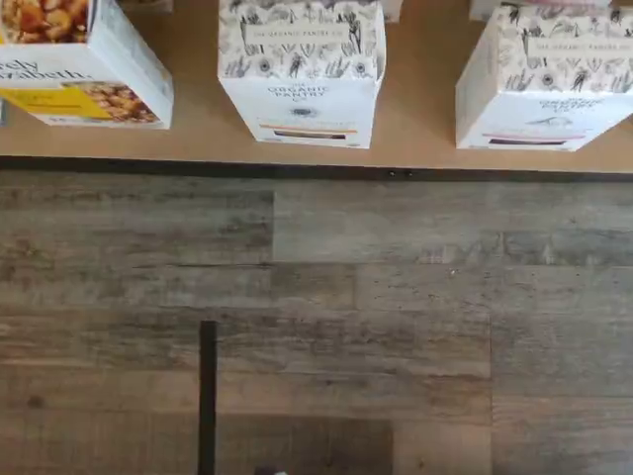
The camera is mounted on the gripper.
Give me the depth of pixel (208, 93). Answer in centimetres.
It's roughly 63.1 cm from the lens.
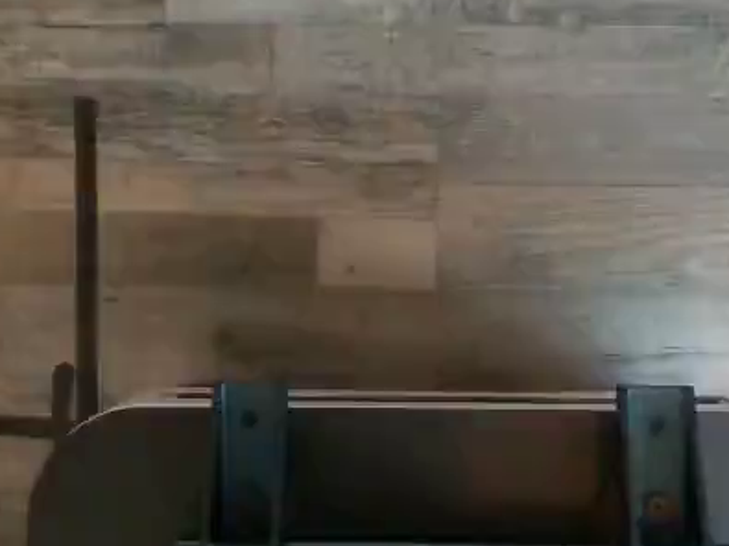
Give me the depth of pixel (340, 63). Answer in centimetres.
It's roughly 99.0 cm from the lens.
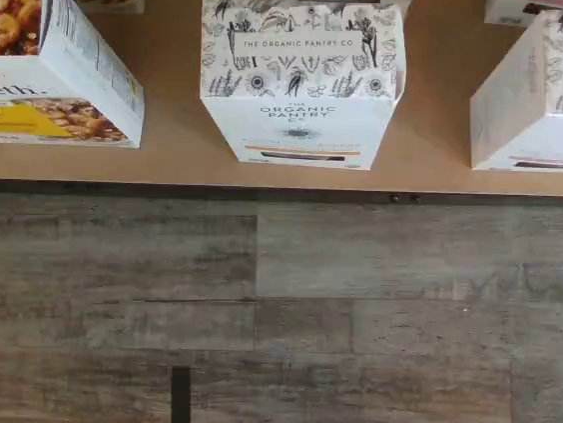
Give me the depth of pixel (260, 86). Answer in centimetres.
It's roughly 36.5 cm from the lens.
